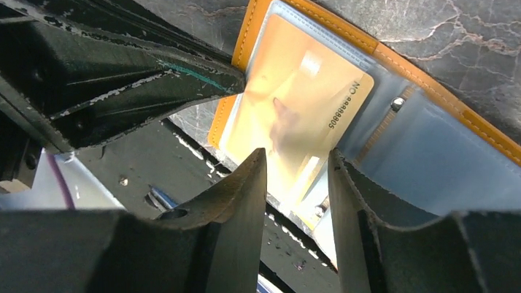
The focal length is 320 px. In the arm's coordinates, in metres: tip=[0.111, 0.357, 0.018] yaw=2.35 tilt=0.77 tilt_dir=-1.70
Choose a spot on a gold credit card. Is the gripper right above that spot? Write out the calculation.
Gold credit card: at (307, 90)
Spot straight below the gripper: (300, 151)
Offset right in the image: about 0.004 m
Offset up in the image: about 0.031 m
Image right, in the arm's axes = (cos(yaw), sin(yaw)) = (cos(2.35), sin(2.35)) = (-0.703, 0.711)
Image up, in the arm's axes = (-sin(yaw), cos(yaw)) = (-0.711, -0.703)
Move = offset right * image right + offset up * image up = 0.004 * (-0.703, 0.711) + 0.031 * (-0.711, -0.703) = (-0.025, -0.019) m
New position = tip + move = (0.111, 0.357) + (-0.025, -0.019) = (0.086, 0.338) m
Length of the move = sqrt((-0.025)^2 + (-0.019)^2) = 0.031 m
Lined up (within 0.02 m)? 0.031 >= 0.02, so no
